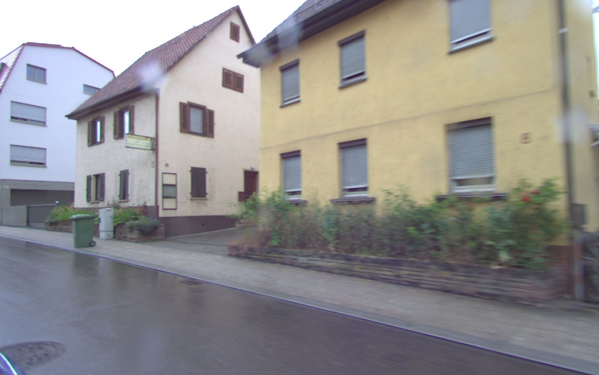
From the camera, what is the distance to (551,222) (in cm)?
523

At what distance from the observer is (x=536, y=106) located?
568cm

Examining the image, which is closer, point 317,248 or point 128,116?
point 317,248

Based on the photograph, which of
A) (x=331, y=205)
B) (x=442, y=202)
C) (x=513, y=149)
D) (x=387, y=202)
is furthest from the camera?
(x=331, y=205)

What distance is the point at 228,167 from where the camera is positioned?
54.9 ft

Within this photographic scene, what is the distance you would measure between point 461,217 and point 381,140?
8.27 feet

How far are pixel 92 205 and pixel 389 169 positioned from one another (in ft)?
50.2

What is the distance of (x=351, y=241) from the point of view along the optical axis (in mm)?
7379

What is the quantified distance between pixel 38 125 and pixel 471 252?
29.6 m

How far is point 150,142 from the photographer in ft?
46.5

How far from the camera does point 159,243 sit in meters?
12.9

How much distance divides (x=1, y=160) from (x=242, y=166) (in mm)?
17844

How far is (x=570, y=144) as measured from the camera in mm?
5456

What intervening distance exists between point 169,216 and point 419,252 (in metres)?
10.5

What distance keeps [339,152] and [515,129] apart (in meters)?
3.73

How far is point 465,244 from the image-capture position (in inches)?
233

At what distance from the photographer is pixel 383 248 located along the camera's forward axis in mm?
7002

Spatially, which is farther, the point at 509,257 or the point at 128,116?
the point at 128,116

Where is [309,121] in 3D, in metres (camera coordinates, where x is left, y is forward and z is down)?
(-0.26, 9.33, -1.66)

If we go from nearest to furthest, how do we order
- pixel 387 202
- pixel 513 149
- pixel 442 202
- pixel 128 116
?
pixel 513 149
pixel 442 202
pixel 387 202
pixel 128 116

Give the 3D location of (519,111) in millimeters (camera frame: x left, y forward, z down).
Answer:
(-3574, 5881, -1194)

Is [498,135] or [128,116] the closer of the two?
[498,135]

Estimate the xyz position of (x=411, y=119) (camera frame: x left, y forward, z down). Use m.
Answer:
(-2.24, 7.25, -1.32)
